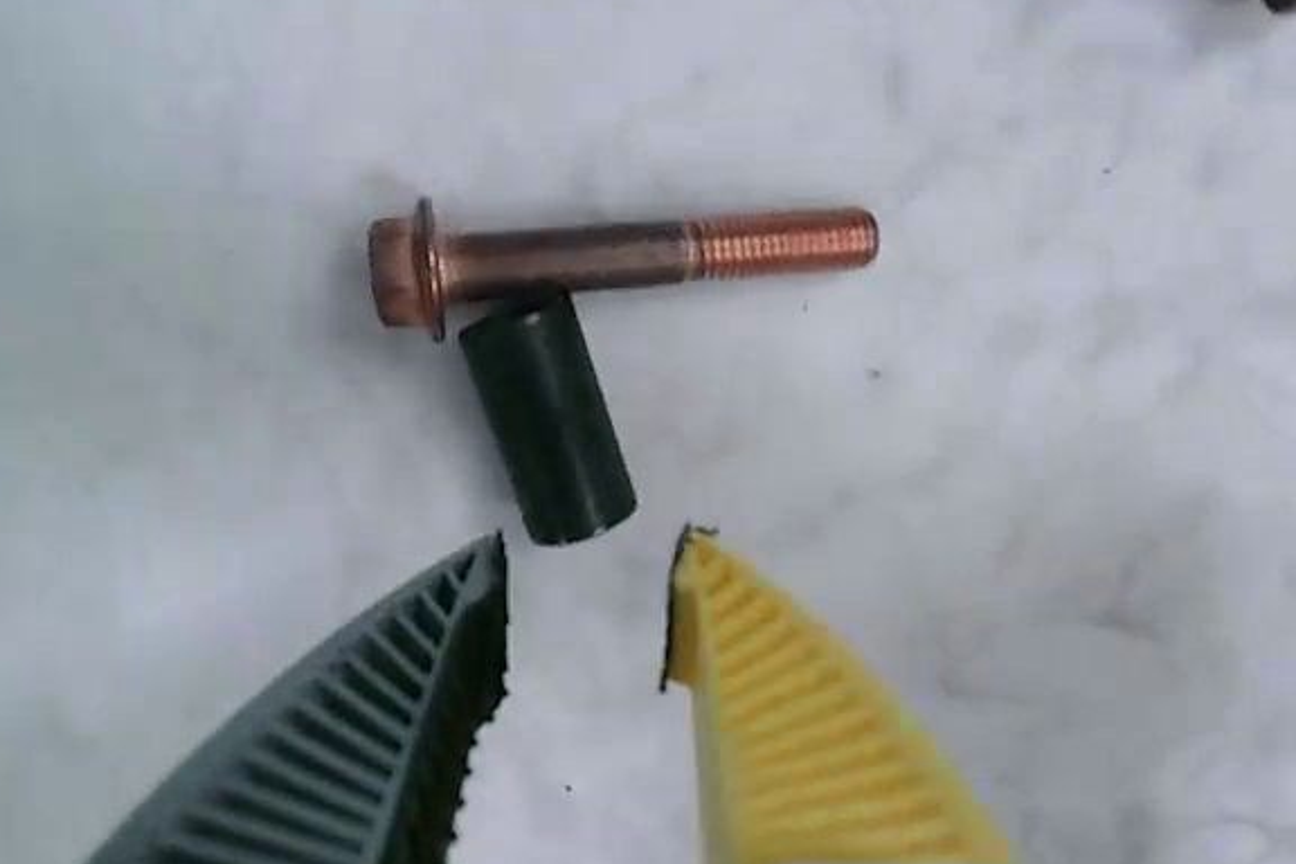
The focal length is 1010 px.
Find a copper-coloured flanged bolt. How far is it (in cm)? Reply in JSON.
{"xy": [622, 255], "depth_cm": 14.8}
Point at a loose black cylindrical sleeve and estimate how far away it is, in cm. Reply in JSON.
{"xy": [550, 419], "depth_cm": 14.8}
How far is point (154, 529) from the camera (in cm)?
16.5
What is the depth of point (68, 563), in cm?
16.5
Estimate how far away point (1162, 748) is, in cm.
18.0
